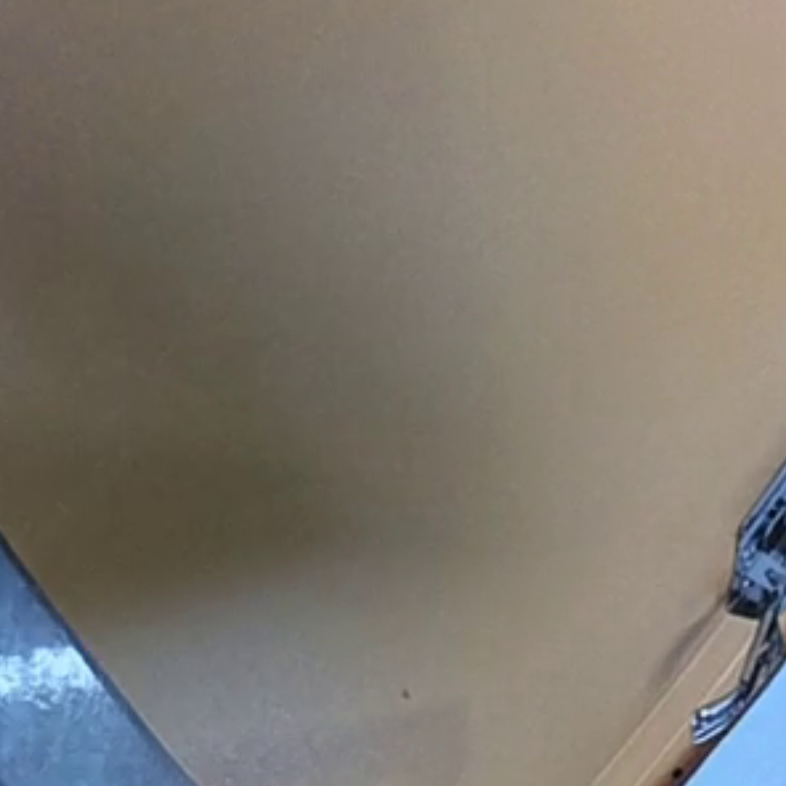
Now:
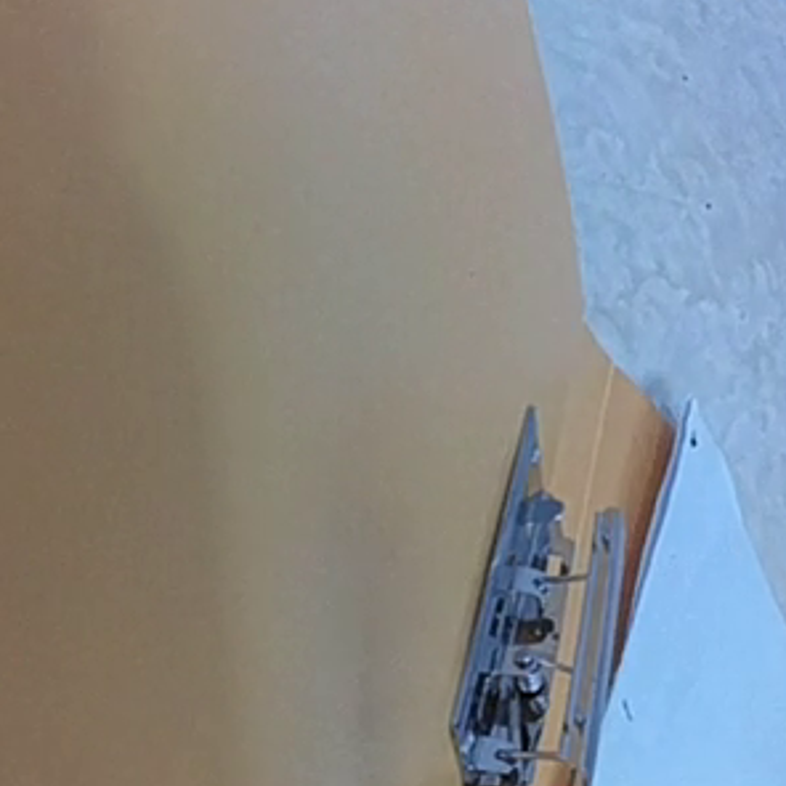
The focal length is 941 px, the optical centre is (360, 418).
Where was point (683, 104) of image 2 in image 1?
out of view
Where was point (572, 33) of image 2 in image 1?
out of view
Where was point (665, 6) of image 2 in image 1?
out of view
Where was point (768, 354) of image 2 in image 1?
out of view
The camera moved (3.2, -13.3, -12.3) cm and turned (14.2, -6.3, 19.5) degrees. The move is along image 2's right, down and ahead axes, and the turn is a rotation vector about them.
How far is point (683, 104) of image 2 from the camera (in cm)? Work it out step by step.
Match in image 1: out of view, so can't triangulate
Depth ≈ 41.0 cm
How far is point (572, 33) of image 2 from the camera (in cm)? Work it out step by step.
Match in image 1: out of view, so can't triangulate
Depth ≈ 36.6 cm
